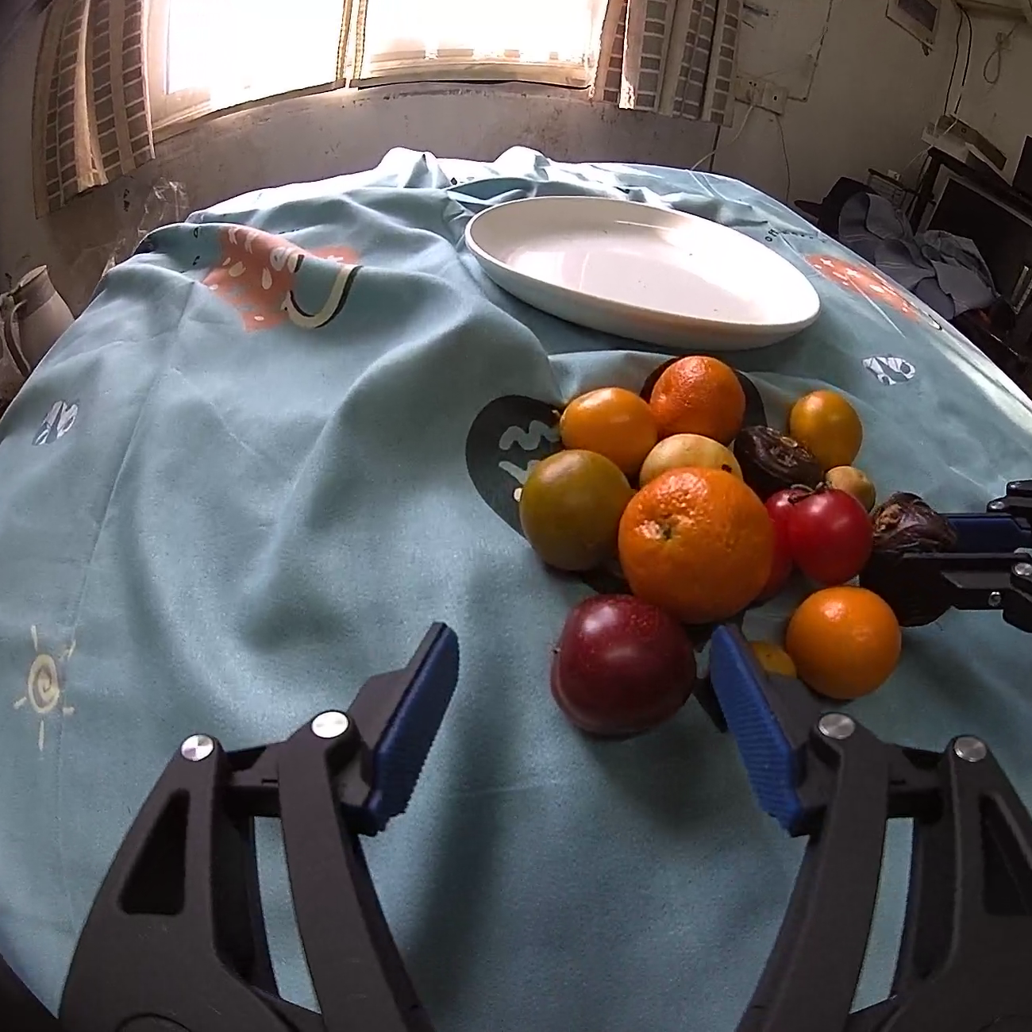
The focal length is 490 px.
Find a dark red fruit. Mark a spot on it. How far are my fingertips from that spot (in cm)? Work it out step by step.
Where the fingertips would meet: pixel (584, 630), depth ≈ 13.1 cm
Dark red fruit: pixel (622, 664), depth ≈ 11.5 cm
Forward = object depth - fingertip depth = 11.5 - 13.1 = -1.6 cm
Right of the fingertips ≈ 1.0 cm
Down from the fingertips ≈ 0.5 cm
Total distance = √(forward² + right² + down²) = √((-1.6)² + 1.0² + 0.5²) = 2.0 cm
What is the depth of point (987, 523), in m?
0.135
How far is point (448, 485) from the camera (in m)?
0.183
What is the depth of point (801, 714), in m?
0.079
